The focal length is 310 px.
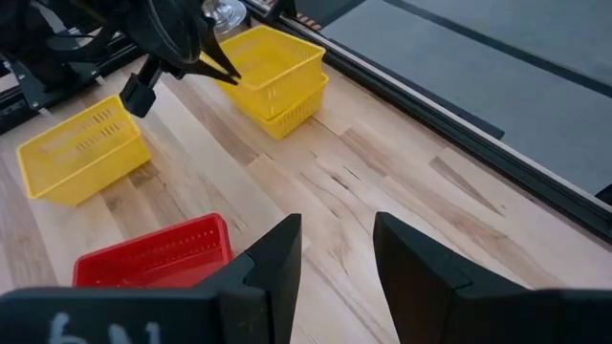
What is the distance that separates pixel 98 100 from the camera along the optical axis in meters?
0.563

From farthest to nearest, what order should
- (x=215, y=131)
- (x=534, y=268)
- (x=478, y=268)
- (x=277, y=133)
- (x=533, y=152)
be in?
(x=533, y=152) > (x=215, y=131) > (x=277, y=133) > (x=534, y=268) > (x=478, y=268)

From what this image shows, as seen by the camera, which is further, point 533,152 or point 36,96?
point 533,152

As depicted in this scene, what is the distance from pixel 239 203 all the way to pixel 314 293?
0.497 ft

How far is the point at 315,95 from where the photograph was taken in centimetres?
43.4

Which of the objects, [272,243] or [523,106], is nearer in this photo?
[272,243]

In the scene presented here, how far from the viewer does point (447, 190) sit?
0.384 meters

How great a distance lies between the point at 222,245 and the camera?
0.988 feet

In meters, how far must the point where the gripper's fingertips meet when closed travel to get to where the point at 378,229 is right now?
0.016

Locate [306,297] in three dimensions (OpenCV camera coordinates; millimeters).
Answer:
(-4, 135, 337)

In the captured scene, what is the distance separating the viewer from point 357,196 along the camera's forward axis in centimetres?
39.5

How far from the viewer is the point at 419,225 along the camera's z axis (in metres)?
0.365

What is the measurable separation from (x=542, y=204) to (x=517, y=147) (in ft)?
3.933

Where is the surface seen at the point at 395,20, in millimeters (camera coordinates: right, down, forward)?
(548, -988, 2003)

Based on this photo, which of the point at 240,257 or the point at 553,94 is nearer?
the point at 240,257

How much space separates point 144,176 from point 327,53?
351 millimetres

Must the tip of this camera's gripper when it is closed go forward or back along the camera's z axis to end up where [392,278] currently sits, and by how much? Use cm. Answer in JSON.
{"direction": "back", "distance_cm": 2.4}

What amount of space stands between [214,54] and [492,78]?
5.549 ft

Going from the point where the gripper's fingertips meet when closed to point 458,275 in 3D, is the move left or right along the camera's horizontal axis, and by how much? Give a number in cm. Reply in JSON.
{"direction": "right", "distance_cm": 1.9}

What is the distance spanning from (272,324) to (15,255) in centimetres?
51.8

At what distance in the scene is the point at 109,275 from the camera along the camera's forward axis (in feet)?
1.092

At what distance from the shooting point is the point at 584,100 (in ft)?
4.768

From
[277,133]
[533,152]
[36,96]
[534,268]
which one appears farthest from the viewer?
[533,152]

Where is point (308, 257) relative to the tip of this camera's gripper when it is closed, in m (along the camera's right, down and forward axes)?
(-0.013, 0.079, 0.251)

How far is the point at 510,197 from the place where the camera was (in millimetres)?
370

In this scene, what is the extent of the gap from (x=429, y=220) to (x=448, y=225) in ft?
0.067

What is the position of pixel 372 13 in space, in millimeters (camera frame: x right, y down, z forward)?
(413, -1066, 2070)
